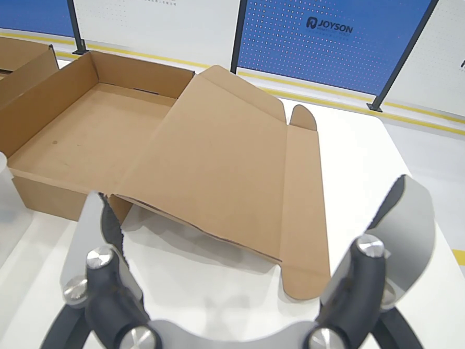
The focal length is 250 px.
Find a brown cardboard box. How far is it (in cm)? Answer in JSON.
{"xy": [206, 150], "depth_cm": 35.1}
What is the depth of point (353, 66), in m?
2.286
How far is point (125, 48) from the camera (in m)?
2.379
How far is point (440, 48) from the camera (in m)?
2.055
